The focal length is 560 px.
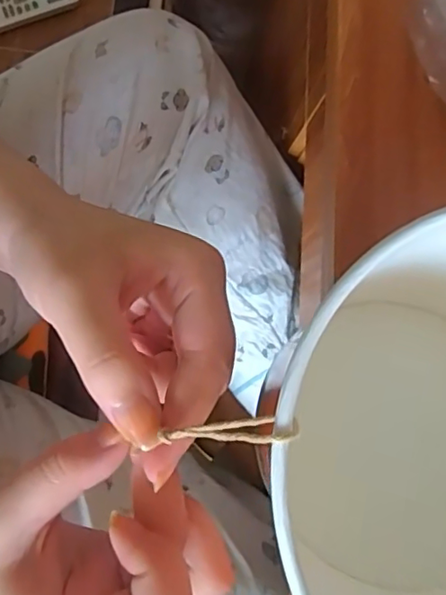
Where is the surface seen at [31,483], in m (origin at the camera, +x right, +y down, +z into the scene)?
(-0.073, 0.068, 0.209)

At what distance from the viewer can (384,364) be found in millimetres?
324

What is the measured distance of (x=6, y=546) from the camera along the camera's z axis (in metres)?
0.207

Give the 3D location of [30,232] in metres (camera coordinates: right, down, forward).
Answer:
(-0.076, -0.026, 0.210)

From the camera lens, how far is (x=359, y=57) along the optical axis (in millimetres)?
336

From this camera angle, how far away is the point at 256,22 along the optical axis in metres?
0.905

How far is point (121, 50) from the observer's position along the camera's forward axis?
461 mm

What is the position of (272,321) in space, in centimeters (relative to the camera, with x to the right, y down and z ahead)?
(4.0, 1.8, 52.8)

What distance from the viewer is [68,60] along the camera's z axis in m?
0.462

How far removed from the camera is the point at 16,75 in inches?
18.70

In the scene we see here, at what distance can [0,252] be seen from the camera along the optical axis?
23.8 cm

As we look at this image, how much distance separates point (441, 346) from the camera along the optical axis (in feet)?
1.027
